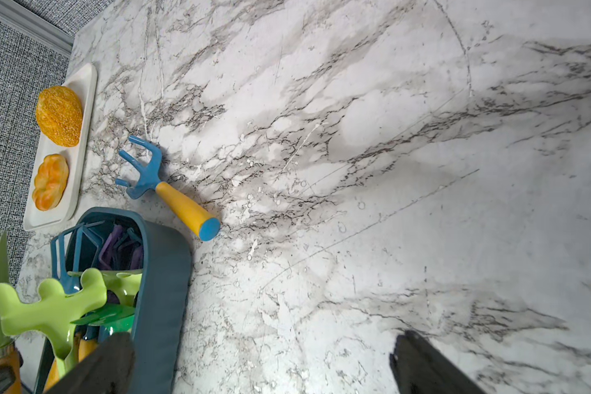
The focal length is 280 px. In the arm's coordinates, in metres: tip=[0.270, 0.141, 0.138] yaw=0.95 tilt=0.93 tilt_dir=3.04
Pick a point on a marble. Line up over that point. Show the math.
Marble: pixel (409, 117)
Spot straight below the gripper: (365, 318)
Error right in the picture ≈ 0.047 m
Error up in the picture ≈ 0.136 m
Picture right, in the arm's axes = (cos(yaw), sin(yaw)) = (cos(0.95), sin(0.95)) = (0.582, 0.813)
Picture up, in the arm's axes = (-sin(yaw), cos(yaw)) = (-0.813, 0.582)
Move = error right × picture right + error up × picture up = 0.047 × (0.582, 0.813) + 0.136 × (-0.813, 0.582) = (-0.083, 0.117) m
Target = tip + move = (0.270, 0.141) + (-0.083, 0.117) = (0.187, 0.258) m
Length of the move = √((-0.083)² + 0.117²) = 0.143 m
Lined up to begin with (within 0.02 m)? 0.143 ≥ 0.02, so no
